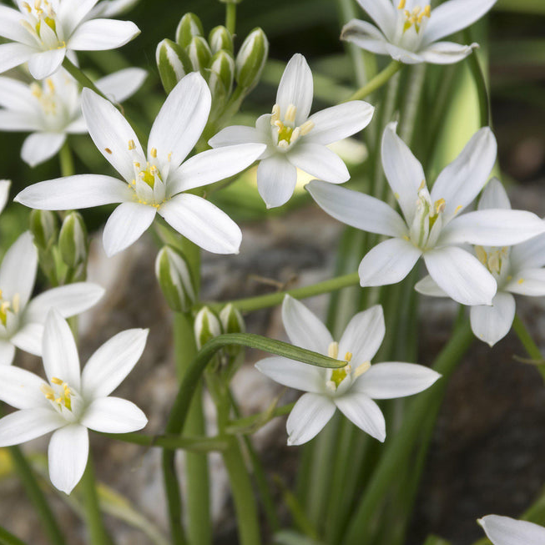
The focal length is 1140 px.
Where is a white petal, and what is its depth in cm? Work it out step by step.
Location: (73, 193)
Edges: (14, 198), (128, 188)
Size in pixels = sqrt((128 - 14)**2 + (198 - 188)**2) = 114 px
Real size ~ 1.8 cm
Distance = focal length * real size / size in pixels = 1140 * 1.8 / 114 = 18.0 cm
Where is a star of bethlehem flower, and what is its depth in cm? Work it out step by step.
Location: (152, 172)
Edges: (17, 195), (264, 148)
Size in pixels = sqrt((264 - 17)**2 + (195 - 148)**2) = 251 px
Real size ~ 4.0 cm
Distance = focal length * real size / size in pixels = 1140 * 4.0 / 251 = 18.2 cm
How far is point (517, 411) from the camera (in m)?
0.272
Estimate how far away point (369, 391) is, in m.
0.188
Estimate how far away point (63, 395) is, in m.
0.182
